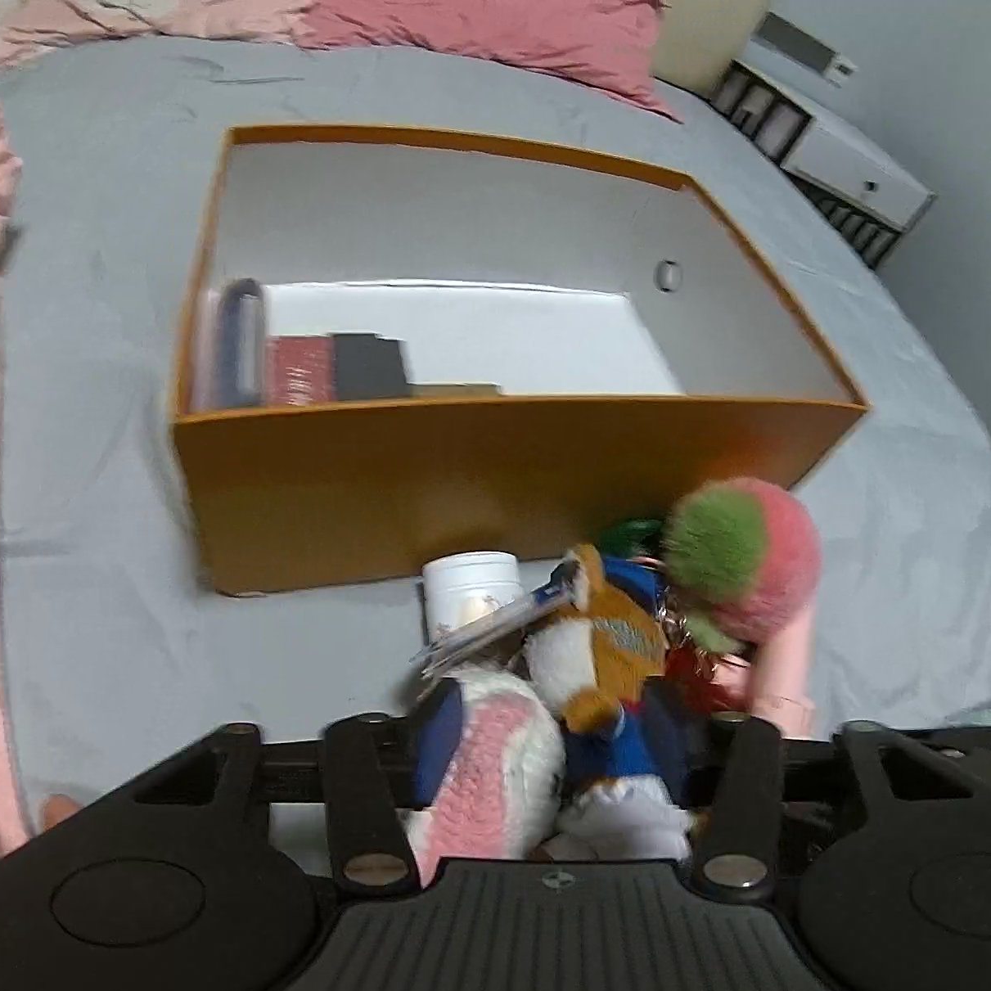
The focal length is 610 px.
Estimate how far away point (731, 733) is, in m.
0.098
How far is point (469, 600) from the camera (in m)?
0.254
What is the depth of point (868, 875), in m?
0.054
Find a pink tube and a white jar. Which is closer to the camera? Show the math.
Pink tube: at (786, 655), depth ≈ 28.8 cm
White jar: at (471, 586), depth ≈ 25.8 cm
Compare the depths: 25.8 < 28.8
Answer: white jar
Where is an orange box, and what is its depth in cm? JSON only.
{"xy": [471, 484], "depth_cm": 22.6}
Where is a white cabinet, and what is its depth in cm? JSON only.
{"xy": [840, 155], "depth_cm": 104.3}
